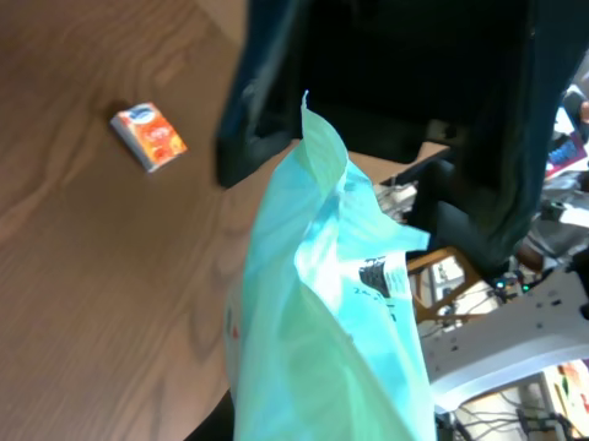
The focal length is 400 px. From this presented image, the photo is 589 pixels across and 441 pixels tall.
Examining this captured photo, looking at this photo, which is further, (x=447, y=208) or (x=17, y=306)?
(x=447, y=208)

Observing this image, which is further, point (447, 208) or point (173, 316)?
point (447, 208)

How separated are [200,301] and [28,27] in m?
0.364

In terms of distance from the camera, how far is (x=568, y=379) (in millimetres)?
1677

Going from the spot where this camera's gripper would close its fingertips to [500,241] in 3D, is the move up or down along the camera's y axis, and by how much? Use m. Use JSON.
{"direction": "up", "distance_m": 0.029}

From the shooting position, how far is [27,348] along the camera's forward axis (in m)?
0.319

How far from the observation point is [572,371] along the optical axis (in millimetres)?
1752

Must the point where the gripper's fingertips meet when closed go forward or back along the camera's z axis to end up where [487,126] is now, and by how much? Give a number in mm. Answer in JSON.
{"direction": "forward", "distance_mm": 26}

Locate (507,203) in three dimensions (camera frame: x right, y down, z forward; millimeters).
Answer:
(46, -4, 86)

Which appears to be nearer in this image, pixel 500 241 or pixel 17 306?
pixel 500 241

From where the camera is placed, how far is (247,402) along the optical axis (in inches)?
2.55

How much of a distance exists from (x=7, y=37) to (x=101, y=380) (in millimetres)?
367

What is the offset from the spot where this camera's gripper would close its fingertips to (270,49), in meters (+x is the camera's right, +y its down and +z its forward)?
(-0.007, -0.077, 0.005)

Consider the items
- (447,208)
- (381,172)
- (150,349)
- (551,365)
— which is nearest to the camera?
(551,365)

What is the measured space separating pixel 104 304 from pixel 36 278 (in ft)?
0.205

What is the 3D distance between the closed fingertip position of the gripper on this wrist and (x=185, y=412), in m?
0.355

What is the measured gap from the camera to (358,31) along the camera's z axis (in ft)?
0.447

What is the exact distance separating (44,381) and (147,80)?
0.402 meters

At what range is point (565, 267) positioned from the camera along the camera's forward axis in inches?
12.66

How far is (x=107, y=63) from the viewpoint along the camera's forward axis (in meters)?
0.513

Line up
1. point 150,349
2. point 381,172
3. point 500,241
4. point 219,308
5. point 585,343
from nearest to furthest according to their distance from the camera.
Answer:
point 500,241
point 585,343
point 150,349
point 219,308
point 381,172

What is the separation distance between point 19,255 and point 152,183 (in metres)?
0.174

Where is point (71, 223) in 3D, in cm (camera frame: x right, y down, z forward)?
(-21.6, 0.3, 38.9)

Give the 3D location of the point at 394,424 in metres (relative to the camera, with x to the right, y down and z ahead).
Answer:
(0.015, 0.030, 0.058)

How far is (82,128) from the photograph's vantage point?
0.444 meters

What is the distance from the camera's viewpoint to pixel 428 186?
6.018 feet

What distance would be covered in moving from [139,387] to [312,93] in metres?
0.335
